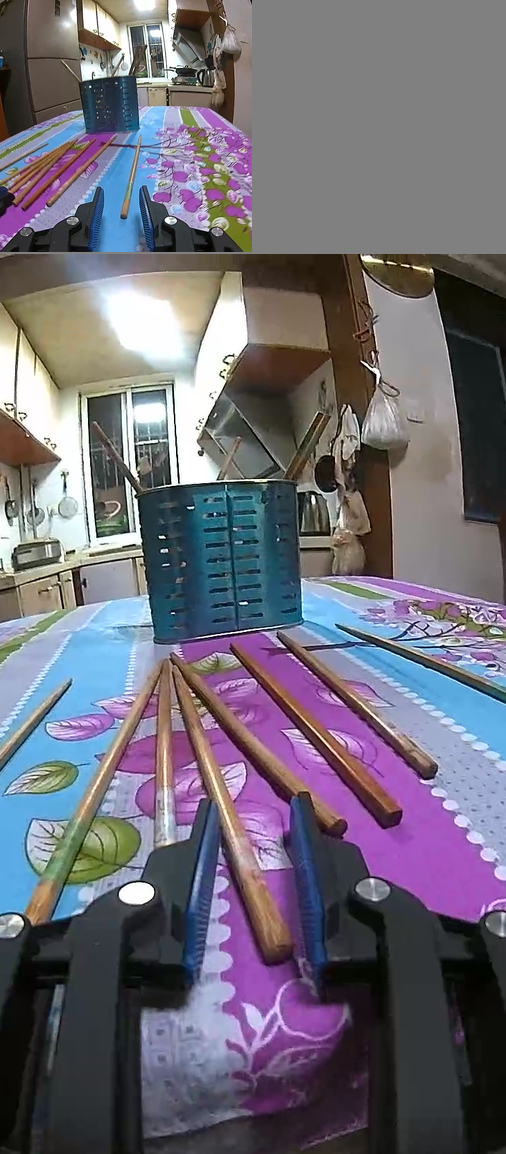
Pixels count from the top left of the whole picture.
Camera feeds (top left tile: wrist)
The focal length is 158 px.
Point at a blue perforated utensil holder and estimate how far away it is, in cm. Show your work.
Location: (111, 105)
Opposite edges: (82, 106), (138, 101)
Apparent size = √((138 - 82)² + (106 - 101)²) = 56 px
Physical size ≈ 14.5 cm
Depth = focal length · physical size / apparent size = 158 · 14.5 / 56 = 40.9 cm
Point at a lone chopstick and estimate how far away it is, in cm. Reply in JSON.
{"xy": [133, 169], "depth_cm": 22.0}
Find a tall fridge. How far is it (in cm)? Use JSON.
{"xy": [39, 52], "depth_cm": 77.3}
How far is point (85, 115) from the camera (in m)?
0.40
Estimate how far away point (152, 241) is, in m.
0.06
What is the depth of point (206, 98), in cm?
135.5
